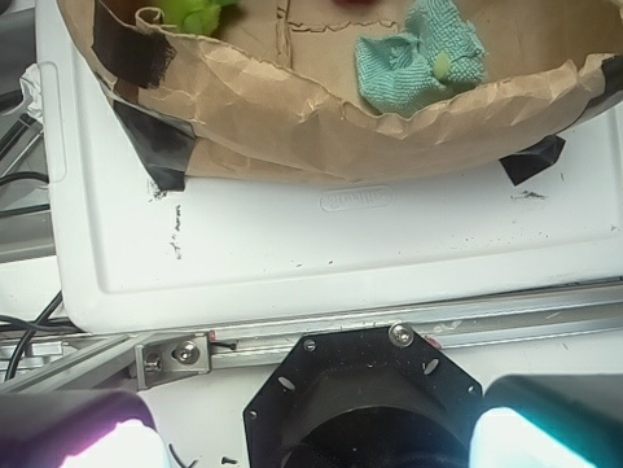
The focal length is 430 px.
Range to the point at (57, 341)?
Roughly 285mm.
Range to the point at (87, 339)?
Roughly 282mm.
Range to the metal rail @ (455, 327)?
Roughly 269mm.
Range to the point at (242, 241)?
Roughly 282mm.
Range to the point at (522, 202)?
Roughly 277mm.
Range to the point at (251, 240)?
Roughly 282mm.
